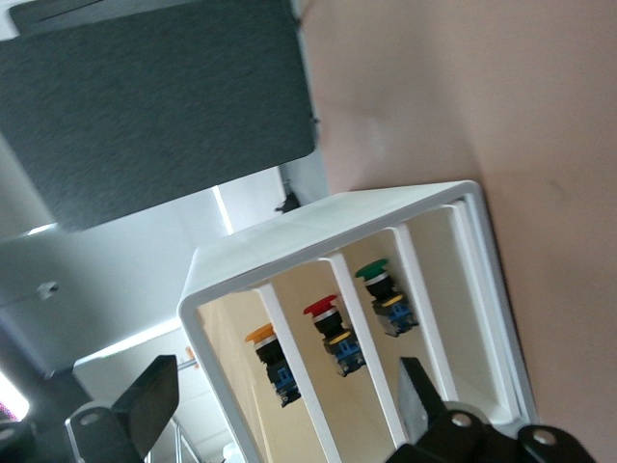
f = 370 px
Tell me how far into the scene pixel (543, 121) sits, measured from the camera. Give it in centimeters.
27.2cm.

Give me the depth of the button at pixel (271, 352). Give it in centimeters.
36.7cm.

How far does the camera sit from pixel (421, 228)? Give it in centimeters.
37.8cm.

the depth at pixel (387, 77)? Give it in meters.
0.443m.

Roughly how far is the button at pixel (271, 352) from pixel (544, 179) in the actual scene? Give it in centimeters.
28.2cm.

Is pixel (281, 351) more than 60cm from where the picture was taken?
No.

